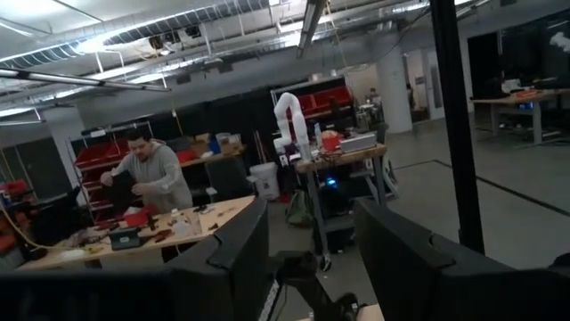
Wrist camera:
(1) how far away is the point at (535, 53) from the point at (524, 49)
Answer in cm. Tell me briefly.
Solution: The estimated distance from the point at (535, 53) to the point at (524, 49) is 19 cm.
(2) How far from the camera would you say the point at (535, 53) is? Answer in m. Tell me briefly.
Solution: From the lens, the point at (535, 53) is about 5.13 m away.
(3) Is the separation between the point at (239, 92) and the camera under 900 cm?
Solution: yep
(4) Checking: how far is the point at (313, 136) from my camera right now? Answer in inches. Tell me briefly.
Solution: From the lens, the point at (313, 136) is about 123 in away.
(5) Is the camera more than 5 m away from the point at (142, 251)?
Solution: nope
